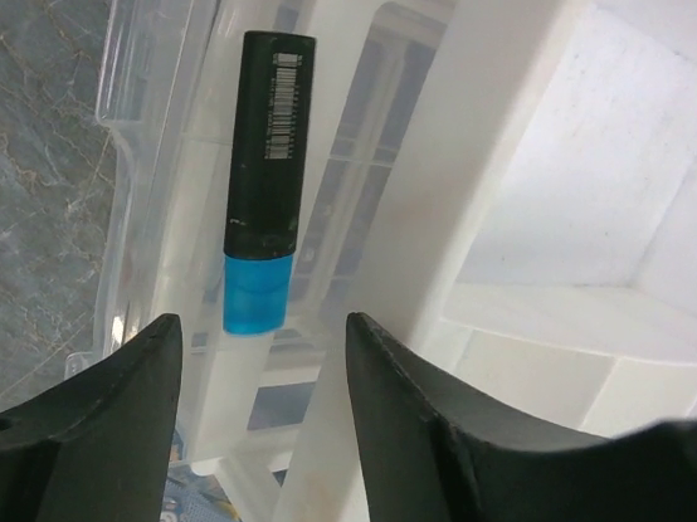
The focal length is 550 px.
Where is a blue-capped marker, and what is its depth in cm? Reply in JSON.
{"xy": [277, 52], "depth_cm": 16.4}
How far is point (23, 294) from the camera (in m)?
0.316
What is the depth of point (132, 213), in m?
0.330
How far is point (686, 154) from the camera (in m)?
0.215
